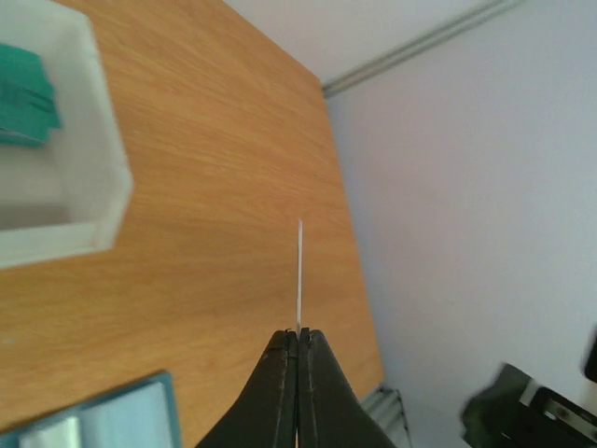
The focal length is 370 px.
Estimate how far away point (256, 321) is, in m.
0.473
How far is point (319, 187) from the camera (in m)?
0.735
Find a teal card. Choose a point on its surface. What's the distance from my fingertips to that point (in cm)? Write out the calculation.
Where the fingertips would meet: pixel (297, 350), depth ~ 9.5 cm
Teal card: pixel (23, 99), depth ~ 27.4 cm
Forward = object depth - fingertip depth = 27.4 - 9.5 = 17.9 cm
Right of the fingertips ~ -20.6 cm
Down from the fingertips ~ -12.6 cm
Straight-line distance = sqrt(forward**2 + right**2 + down**2) = sqrt(17.9**2 + (-20.6)**2 + (-12.6)**2) = 30.1 cm
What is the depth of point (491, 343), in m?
0.690
